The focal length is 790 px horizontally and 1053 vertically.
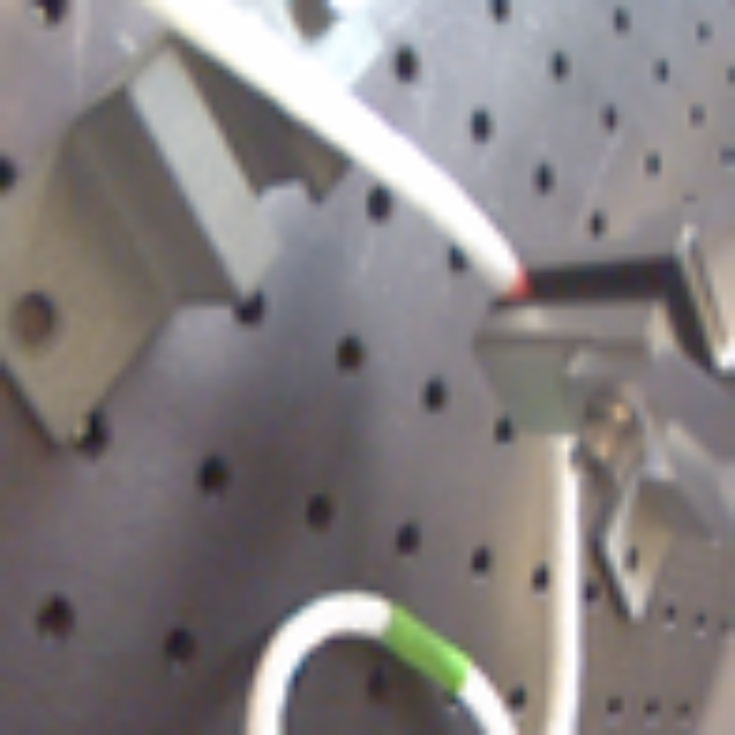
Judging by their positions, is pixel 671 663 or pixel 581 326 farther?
pixel 671 663

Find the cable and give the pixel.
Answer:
[273,86]

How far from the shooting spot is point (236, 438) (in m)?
0.147

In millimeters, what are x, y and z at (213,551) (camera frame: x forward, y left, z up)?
(145, 29, -26)

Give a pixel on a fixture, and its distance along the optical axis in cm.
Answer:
(138, 206), 12.2 cm

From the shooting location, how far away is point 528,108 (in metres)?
0.197

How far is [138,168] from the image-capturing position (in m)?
0.115

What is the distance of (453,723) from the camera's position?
7.43 inches

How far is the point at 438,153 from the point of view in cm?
17.7

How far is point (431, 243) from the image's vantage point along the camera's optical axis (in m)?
0.177

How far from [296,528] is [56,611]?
0.161 feet

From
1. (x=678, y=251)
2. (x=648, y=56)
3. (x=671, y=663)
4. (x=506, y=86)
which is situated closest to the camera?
(x=678, y=251)

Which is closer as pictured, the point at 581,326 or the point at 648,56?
the point at 581,326

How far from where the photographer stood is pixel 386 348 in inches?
6.69

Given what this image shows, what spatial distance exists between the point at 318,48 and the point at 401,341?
0.051m

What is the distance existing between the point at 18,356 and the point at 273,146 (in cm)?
4.8

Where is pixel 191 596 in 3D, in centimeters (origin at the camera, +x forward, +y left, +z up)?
(14.2, 3.3, -3.2)

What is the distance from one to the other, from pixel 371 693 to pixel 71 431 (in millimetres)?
87

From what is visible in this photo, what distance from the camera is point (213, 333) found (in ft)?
0.470
